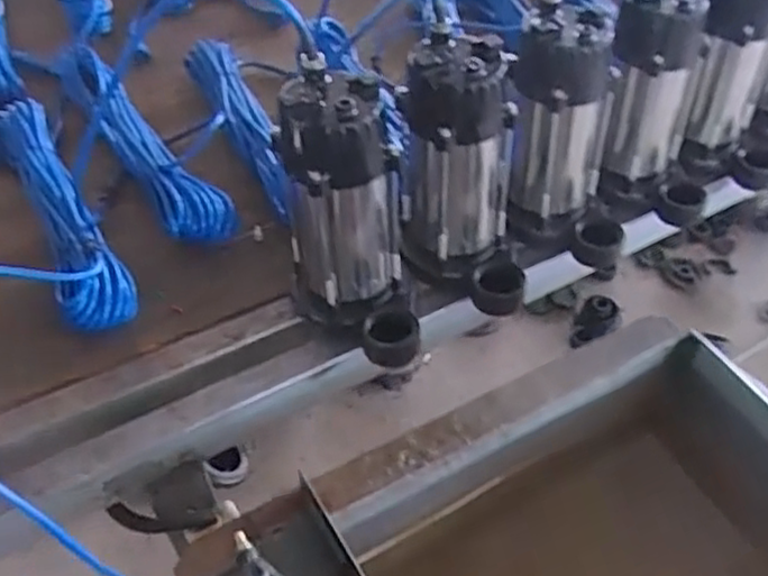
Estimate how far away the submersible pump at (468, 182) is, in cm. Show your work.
Edges: (445, 15), (459, 287)
True size ≈ 26.1 cm
Apparent size = √((459 - 445)² + (287 - 15)²) = 272 px
Focal length ≈ 770 px
Depth = focal length · true size / apparent size = 770 · 26.1 / 272 = 73.9 cm
